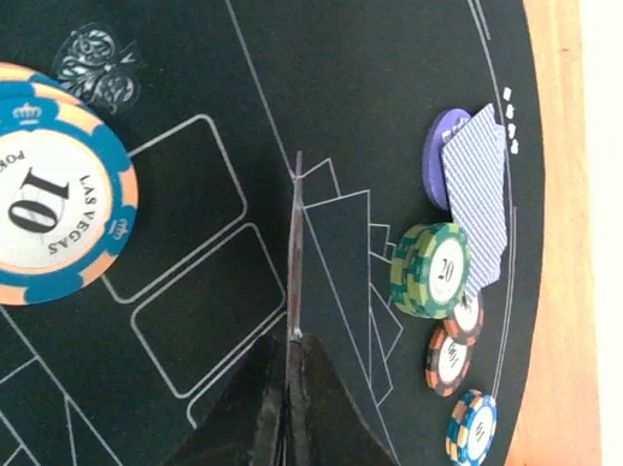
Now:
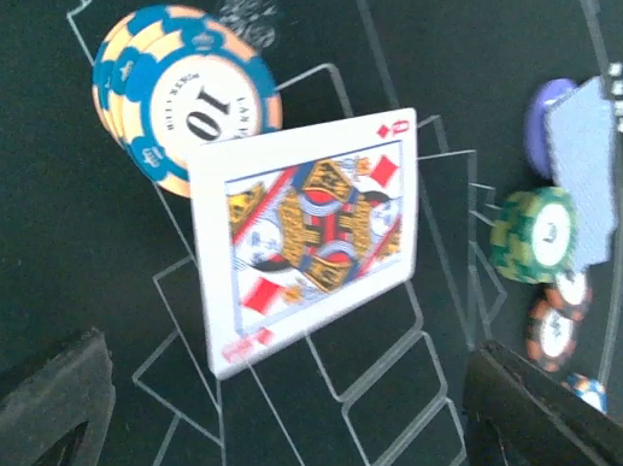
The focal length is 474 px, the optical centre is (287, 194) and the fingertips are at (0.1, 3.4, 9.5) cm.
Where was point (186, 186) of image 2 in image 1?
[13, 291]
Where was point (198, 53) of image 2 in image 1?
[20, 129]
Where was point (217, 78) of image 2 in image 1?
[50, 157]
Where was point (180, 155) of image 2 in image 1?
[2, 256]
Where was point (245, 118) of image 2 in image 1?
[90, 200]
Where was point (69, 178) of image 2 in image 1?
out of view
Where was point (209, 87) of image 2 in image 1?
[39, 168]
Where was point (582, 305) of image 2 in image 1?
[476, 328]
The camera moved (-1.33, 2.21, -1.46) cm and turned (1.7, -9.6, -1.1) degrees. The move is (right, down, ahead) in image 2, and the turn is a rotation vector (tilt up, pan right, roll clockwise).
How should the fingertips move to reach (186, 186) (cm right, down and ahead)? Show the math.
Match in image 1: (13, 291)
Lens distortion: small
Without the rotation = (13, 291) rotated by (-1.7, 9.6, 1.1) degrees = (107, 294)
Parallax in y = 294 - 186 = 108 px
Pixels from centre = 294 - 194 = 100 px
Depth = (focal length * move down - pixels from centre * move ahead) / parallax = (474 * 2.21 - 100 * (-1.46)) / 108 = (1047.54 - (-146)) / 108 = 1193.54 / 108 = 11.1 cm
Right of the camera = (x - centre x) * depth / focal length = (186 - 287) * 11.1 / 474 = -2.4 cm
Down from the camera = (y - centre y) * depth / focal length = (186 - 194) * 11.1 / 474 = -0.2 cm
From the fingertips = (right, down, depth) - fingertips = (-2.4, -0.2, 11.1) - (0.1, 3.4, 9.5) = (-2.5, -3.6, 1.6) cm
If I closed now, would that point be between the fingertips? no
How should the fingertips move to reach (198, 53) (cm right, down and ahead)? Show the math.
Match in image 1: (20, 129)
Lens distortion: small
Without the rotation = (20, 129) rotated by (-1.7, 9.6, 1.1) degrees = (118, 144)
Parallax in y = 144 - 53 = 91 px
Pixels from centre = 144 - 194 = -50 px
Depth = (focal length * move down - pixels from centre * move ahead) / parallax = (474 * 2.21 - (-50) * (-1.46)) / 91 = (1047.54 - 73) / 91 = 974.54 / 91 = 10.7 cm
Right of the camera = (x - centre x) * depth / focal length = (198 - 287) * 10.7 / 474 = -2.0 cm
Down from the camera = (y - centre y) * depth / focal length = (53 - 194) * 10.7 / 474 = -3.2 cm
From the fingertips = (right, down, depth) - fingertips = (-2.0, -3.2, 10.7) - (0.1, 3.4, 9.5) = (-2.1, -6.6, 1.2) cm
If I closed now, would that point be between the fingertips? no
